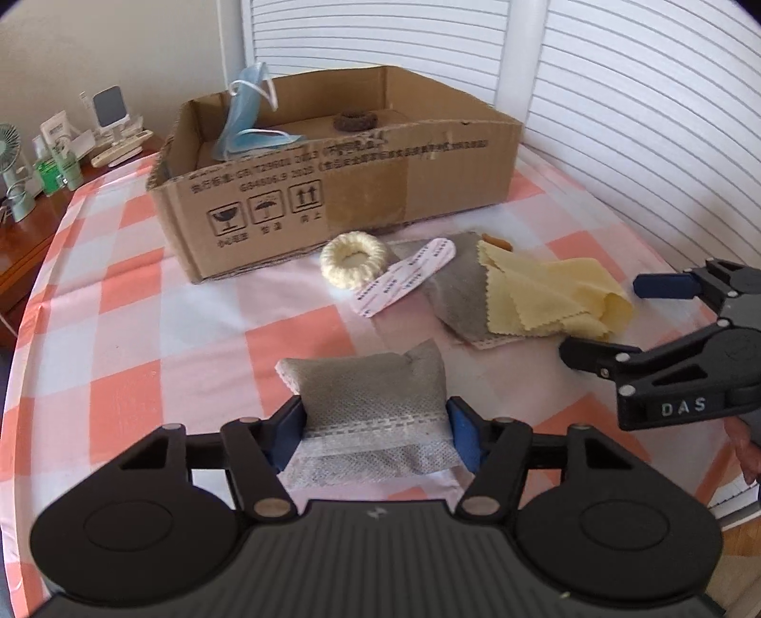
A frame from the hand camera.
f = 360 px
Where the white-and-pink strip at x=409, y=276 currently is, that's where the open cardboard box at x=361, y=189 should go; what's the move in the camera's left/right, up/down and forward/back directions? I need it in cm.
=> Right by 2.8 cm / down by 5.6 cm / back by 1.2 cm.
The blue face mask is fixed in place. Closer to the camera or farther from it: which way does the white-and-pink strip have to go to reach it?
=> Farther.
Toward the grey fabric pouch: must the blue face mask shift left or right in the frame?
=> Right.
